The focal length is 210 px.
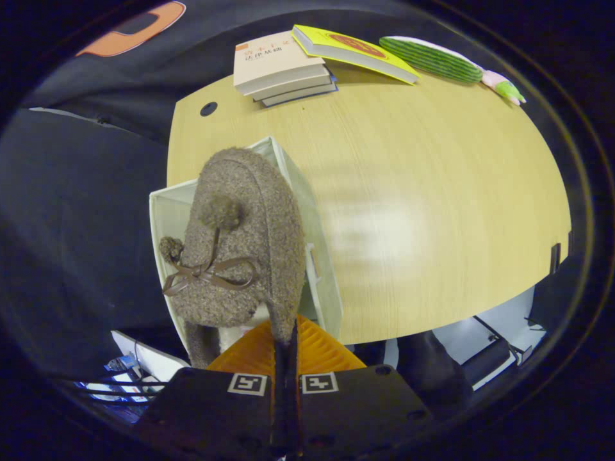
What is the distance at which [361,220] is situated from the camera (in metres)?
0.323

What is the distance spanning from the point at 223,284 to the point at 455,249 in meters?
0.352

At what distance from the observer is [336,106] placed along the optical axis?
0.344 m

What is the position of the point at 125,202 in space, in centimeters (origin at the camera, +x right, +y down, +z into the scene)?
(-65.0, -12.2, 51.9)

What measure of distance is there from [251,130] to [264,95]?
9.7cm

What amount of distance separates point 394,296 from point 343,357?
25.5 centimetres

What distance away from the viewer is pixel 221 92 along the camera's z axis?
40.9cm

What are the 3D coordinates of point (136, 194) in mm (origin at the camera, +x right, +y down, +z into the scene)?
(-632, -163, 564)

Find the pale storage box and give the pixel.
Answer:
(316,243)

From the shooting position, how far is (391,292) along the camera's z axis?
0.993 ft

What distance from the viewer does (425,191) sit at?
0.302m

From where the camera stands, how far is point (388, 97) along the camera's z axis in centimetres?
32.7

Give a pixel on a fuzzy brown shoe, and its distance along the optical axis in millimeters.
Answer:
[242,243], 96 millimeters

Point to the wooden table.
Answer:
(412, 192)

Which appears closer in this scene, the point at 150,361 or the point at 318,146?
the point at 318,146

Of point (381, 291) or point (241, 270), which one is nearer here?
point (241, 270)

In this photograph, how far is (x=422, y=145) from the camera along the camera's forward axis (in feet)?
1.007

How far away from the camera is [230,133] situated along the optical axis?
1.253 ft

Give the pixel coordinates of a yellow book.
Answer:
(354,51)

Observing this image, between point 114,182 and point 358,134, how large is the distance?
2.545ft

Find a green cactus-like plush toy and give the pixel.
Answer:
(437, 59)

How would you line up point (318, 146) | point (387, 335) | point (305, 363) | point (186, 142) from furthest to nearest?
point (186, 142), point (318, 146), point (387, 335), point (305, 363)
